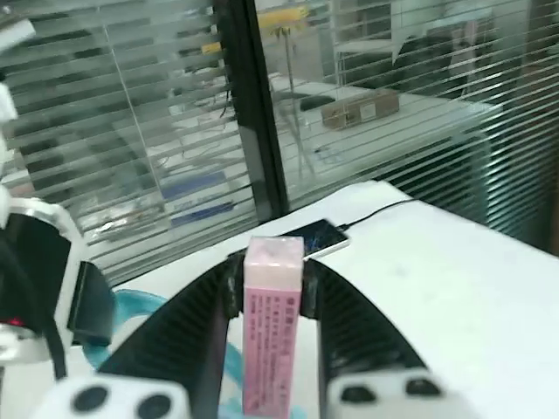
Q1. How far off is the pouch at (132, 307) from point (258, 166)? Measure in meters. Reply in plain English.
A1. 0.507 metres

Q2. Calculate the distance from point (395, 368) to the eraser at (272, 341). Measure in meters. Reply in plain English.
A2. That's roughly 0.058 metres.

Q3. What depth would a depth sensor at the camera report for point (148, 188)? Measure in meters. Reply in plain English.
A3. That's 0.649 metres.

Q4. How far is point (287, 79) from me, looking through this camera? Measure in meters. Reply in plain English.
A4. Roughly 0.661 metres.

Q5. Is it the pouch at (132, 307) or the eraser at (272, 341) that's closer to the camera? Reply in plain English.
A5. the eraser

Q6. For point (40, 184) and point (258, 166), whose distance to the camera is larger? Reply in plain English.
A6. Looks like point (258, 166).

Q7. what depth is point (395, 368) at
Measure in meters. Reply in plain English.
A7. I'd estimate 0.083 metres.

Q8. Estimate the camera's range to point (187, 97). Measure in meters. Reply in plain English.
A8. About 0.618 metres from the camera.

